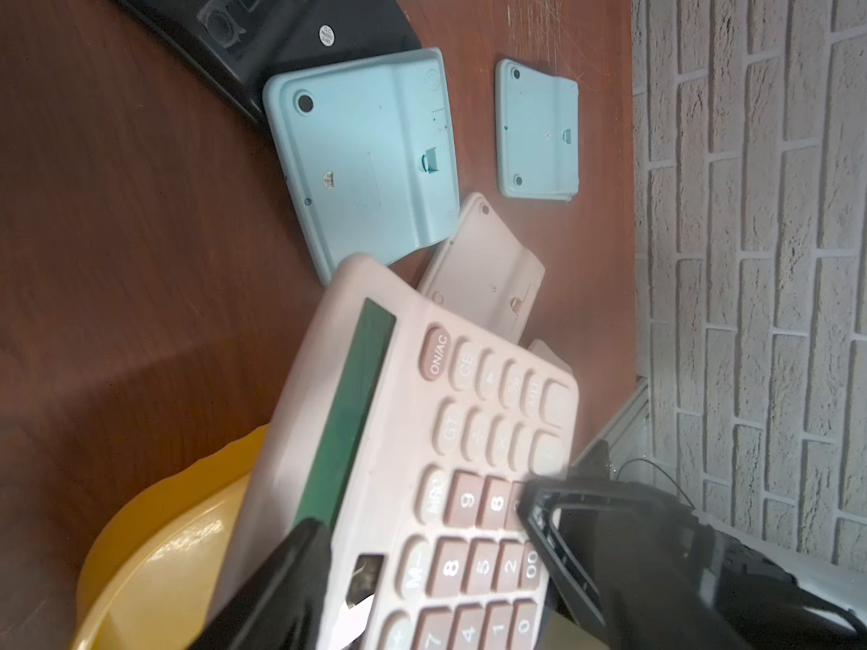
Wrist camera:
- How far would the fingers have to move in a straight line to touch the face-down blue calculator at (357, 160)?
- 20.9 centimeters
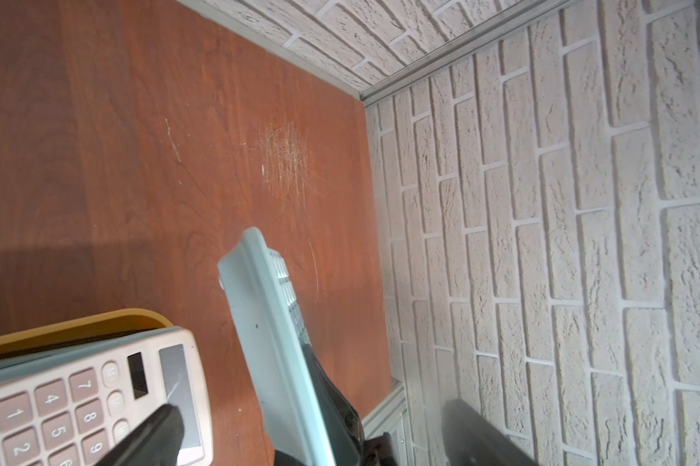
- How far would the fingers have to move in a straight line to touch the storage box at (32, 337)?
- 24.2 centimeters
